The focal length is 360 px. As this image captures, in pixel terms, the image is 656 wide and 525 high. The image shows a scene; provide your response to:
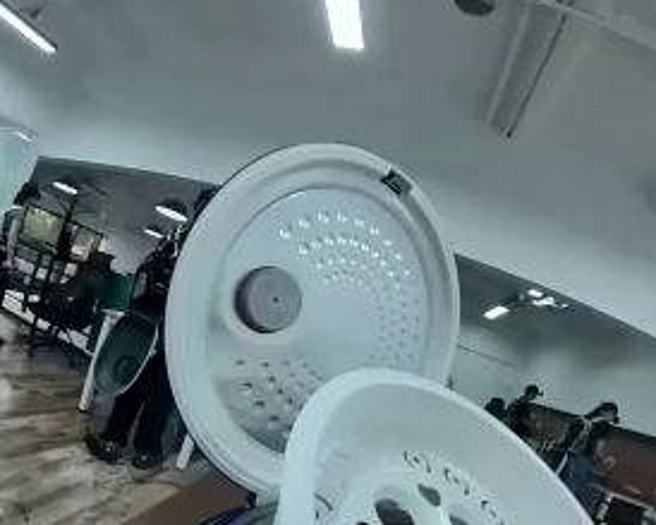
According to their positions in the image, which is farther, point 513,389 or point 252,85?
point 513,389

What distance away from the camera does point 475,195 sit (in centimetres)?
302.3

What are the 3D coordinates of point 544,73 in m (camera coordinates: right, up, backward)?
(1.525, 1.406, -2.370)

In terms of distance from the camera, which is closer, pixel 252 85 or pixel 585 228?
pixel 585 228

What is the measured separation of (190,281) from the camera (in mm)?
196

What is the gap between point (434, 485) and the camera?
0.504ft

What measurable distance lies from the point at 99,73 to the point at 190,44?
4.848 ft

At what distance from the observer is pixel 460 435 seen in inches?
6.69

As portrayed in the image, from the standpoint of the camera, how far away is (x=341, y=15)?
194.6 cm

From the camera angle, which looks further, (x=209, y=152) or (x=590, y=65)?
(x=209, y=152)

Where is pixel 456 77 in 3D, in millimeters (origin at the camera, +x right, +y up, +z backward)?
(1078, 1596, -2992)

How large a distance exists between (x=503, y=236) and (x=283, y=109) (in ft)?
7.576

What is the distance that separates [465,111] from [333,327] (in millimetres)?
3497

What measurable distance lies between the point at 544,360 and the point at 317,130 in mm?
4789

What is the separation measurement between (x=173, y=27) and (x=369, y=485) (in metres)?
4.595

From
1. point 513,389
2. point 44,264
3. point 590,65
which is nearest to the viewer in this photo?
point 590,65

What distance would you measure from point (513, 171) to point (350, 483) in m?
3.417

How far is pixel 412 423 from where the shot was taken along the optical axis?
0.159 meters

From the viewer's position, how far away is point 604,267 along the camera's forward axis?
2.700m

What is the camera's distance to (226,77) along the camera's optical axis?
369.9 centimetres

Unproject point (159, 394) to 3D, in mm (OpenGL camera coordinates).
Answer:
(-926, -693, -1751)

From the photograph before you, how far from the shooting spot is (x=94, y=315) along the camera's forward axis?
308.3cm

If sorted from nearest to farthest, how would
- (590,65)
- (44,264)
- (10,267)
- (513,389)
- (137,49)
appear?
(590,65) → (10,267) → (44,264) → (137,49) → (513,389)
